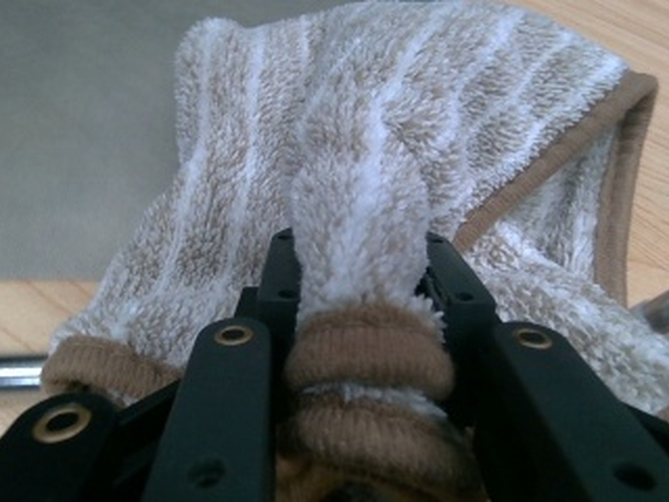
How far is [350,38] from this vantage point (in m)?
0.105

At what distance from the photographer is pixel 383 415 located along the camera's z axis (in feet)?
0.214

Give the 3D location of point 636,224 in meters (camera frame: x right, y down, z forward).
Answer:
(0.108, -0.009, 0.165)

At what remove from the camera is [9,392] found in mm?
98

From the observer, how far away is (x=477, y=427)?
7.3 centimetres

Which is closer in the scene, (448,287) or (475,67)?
(448,287)

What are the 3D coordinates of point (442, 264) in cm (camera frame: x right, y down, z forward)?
(2.0, 0.3, 8.7)

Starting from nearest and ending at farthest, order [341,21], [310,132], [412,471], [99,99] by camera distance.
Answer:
[412,471] → [310,132] → [341,21] → [99,99]

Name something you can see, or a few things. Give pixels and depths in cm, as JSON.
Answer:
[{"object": "beige striped towel", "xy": [400, 116], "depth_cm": 9.4}]

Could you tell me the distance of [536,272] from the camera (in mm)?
106

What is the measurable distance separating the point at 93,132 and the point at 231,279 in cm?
8.2

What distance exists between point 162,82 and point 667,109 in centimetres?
21.8

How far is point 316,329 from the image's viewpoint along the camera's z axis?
0.239ft

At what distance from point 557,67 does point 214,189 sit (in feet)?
0.276

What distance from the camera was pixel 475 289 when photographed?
80 millimetres

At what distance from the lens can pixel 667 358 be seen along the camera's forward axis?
8.7 cm

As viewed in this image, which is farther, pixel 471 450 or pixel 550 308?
pixel 550 308
